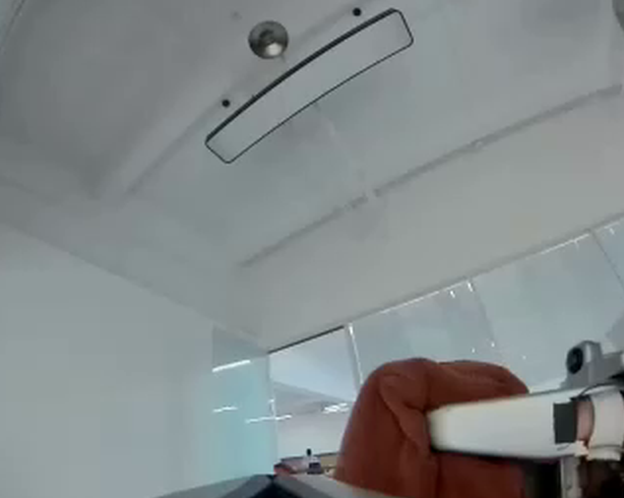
Q1. farther from camera: pixel (x=463, y=166) than pixel (x=469, y=89)? Return JSON.
A1. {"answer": true}

Q2. Estimate the distance between the camera and pixel (x=398, y=111). In m, please. No need to be exact. Return JSON.
A2. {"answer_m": 2.6}

Q3. What distance is pixel (x=428, y=174) from the camera at in m? No need to be exact. Return JSON.
A3. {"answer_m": 3.0}

Q4. Pixel (x=152, y=351) further away than pixel (x=373, y=286)? Return JSON.
A4. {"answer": false}

Q5. In this picture, how far from the camera is pixel (x=278, y=290) in m? No need to be exact. Return JSON.
A5. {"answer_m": 3.3}

Q6. Now find how far pixel (x=469, y=89) is from pixel (x=398, y=111). In m, please. No need to be exact. Return JSON.
A6. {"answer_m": 0.7}

